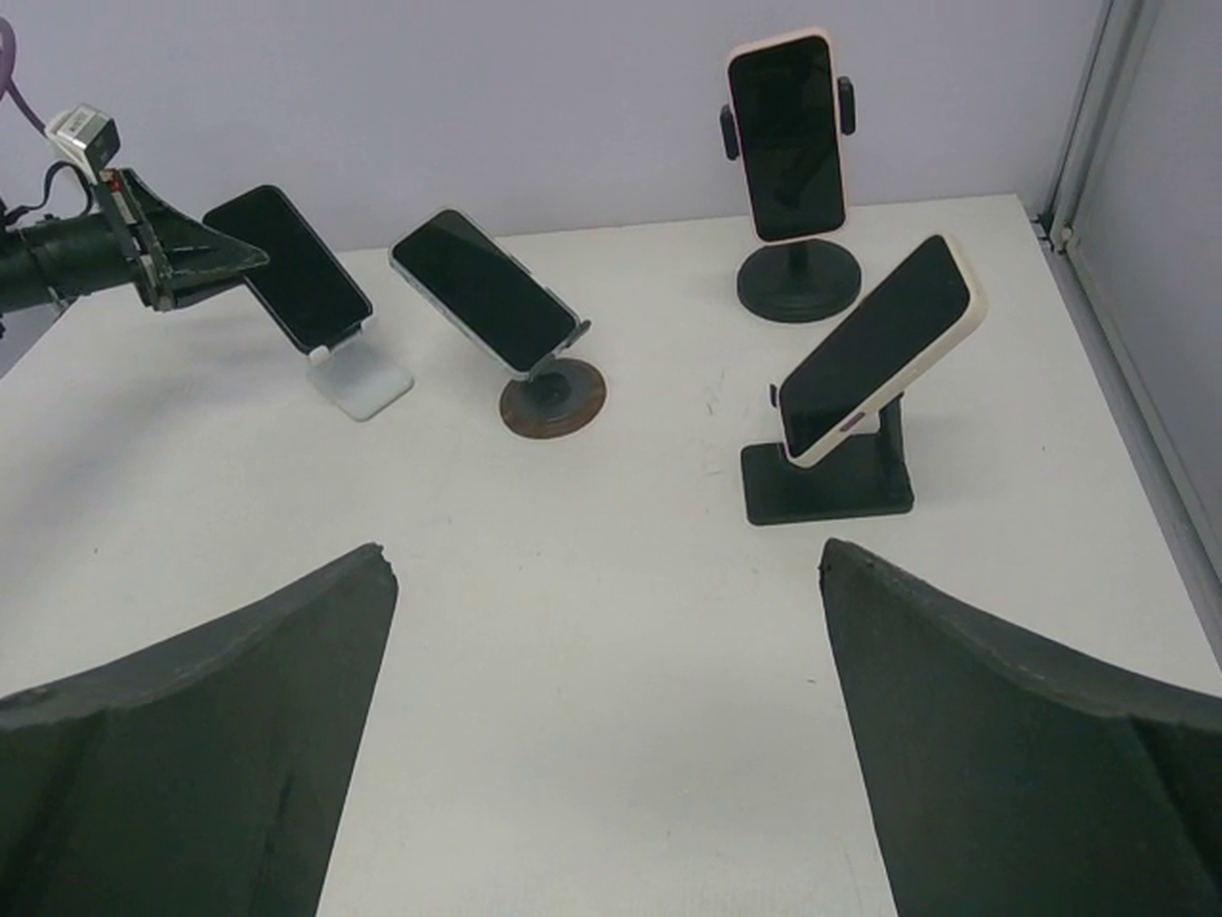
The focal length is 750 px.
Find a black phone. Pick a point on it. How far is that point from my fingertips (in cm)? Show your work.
Where the fingertips would meet: pixel (605, 556), depth ≈ 14.9 cm
Black phone: pixel (302, 287), depth ≈ 64.1 cm
Ahead = object depth - fingertip depth = 64.1 - 14.9 = 49.2 cm
Right of the fingertips ≈ -26.7 cm
Down from the fingertips ≈ -17.4 cm
Distance = √(ahead² + right² + down²) = √(49.2² + (-26.7)² + (-17.4)²) = 58.6 cm
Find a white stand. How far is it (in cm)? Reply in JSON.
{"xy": [363, 381], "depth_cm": 71.0}
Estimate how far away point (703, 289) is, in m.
0.714
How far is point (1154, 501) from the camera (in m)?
0.493
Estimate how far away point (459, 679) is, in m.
0.488
